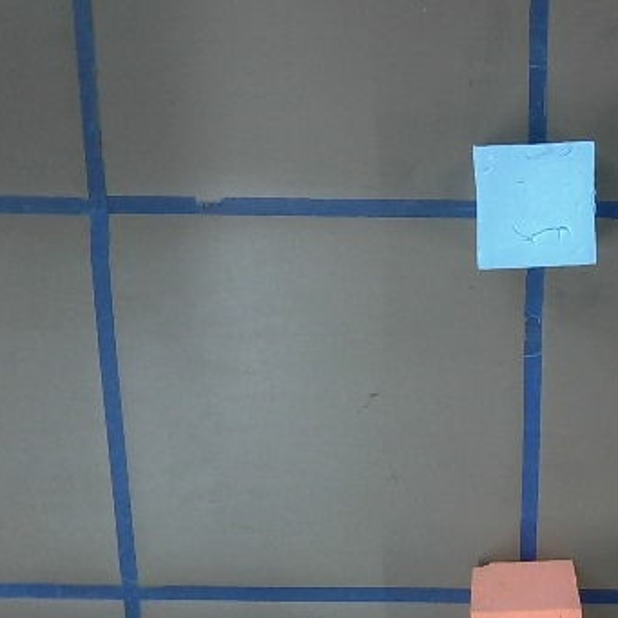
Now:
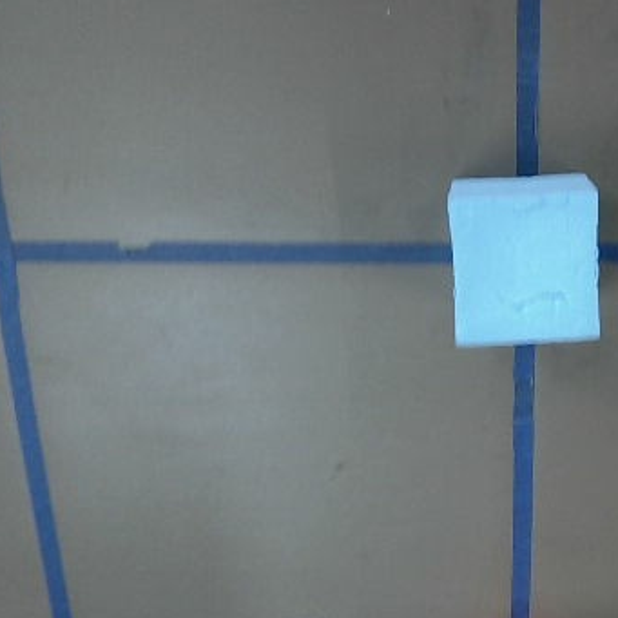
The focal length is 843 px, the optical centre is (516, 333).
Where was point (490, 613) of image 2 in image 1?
[502, 531]
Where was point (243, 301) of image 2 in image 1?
[298, 249]
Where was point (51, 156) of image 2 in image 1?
[145, 124]
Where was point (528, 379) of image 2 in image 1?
[536, 318]
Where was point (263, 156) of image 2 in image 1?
[320, 126]
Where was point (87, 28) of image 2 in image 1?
[182, 19]
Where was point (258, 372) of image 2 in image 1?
[307, 311]
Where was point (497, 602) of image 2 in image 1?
[509, 521]
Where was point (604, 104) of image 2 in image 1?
[601, 84]
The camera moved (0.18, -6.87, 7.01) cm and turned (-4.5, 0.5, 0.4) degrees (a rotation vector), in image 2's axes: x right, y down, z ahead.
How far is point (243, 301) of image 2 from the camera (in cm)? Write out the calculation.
In image 1: (298, 249)
Lens distortion: small
Corrected for the turn = (298, 249) rotated by (4.5, -0.5, -0.4) degrees = (287, 183)
Shift in y = 183 - 301 = -118 px
Pixels from centre = 183 - 333 = -150 px
Depth = (focal length * move down - pixels from centre * move ahead) / shift = (843 * (-6.87) - (-150) * 7.01) / (-118) = (-5791.41 - (-1051.5)) / (-118) = -4739.91 / (-118) = 40.2 cm
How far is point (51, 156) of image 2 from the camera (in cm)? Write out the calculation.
In image 1: (145, 124)
Lens distortion: small
Corrected for the turn = (145, 124) rotated by (4.5, -0.5, -0.4) degrees = (126, 54)
Shift in y = 54 - 156 = -102 px
Pixels from centre = 54 - 333 = -279 px
Depth = (focal length * move down - pixels from centre * move ahead) / shift = (843 * (-6.87) - (-279) * 7.01) / (-102) = (-5791.41 - (-1955.79)) / (-102) = -3835.62 / (-102) = 37.6 cm
